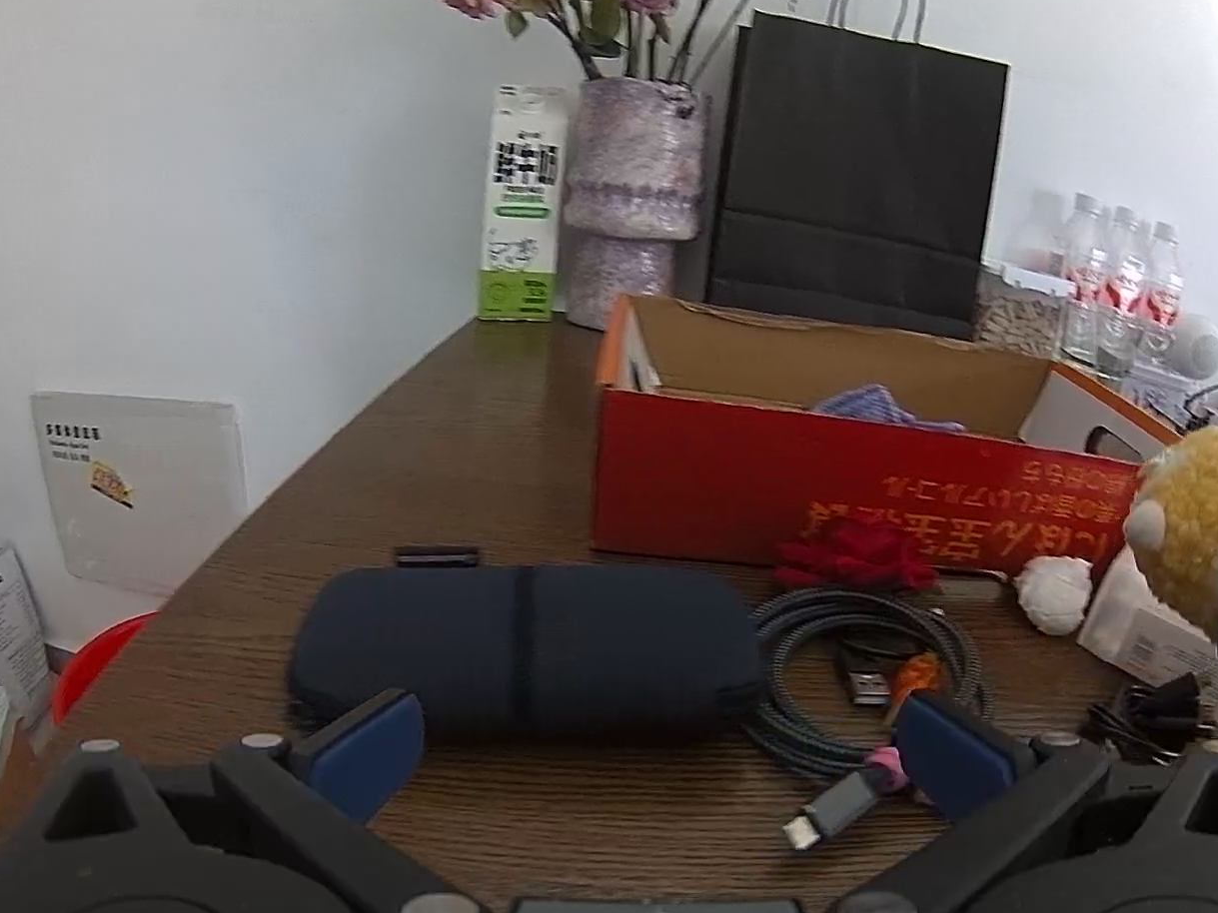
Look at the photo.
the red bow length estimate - 5.5 cm
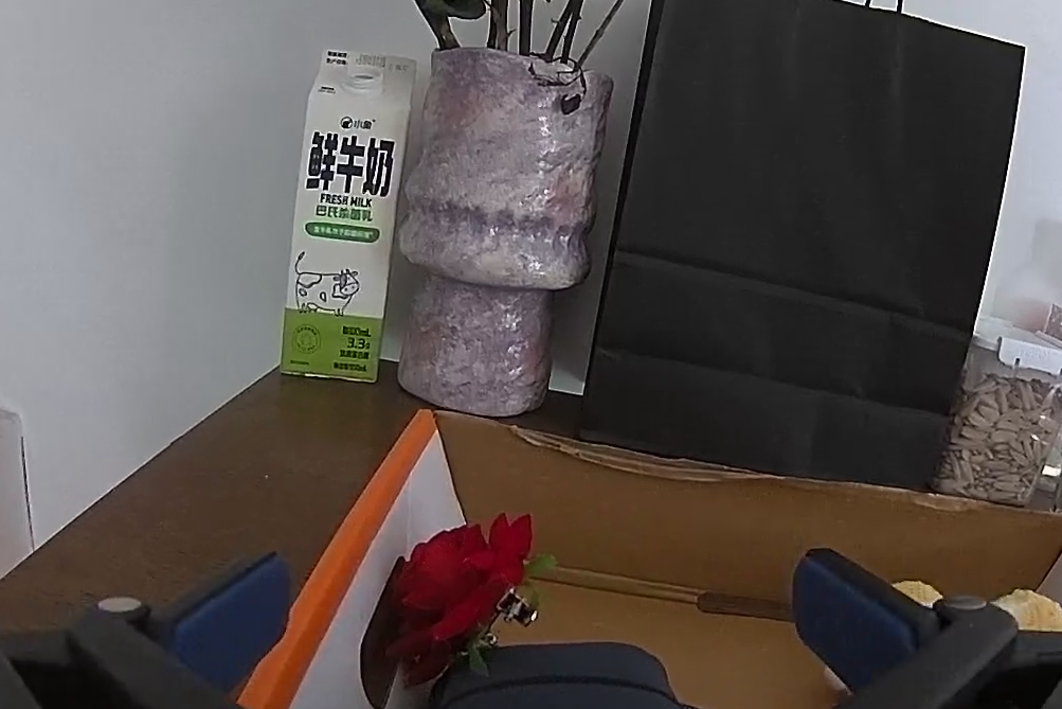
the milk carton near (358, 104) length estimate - 23.5 cm
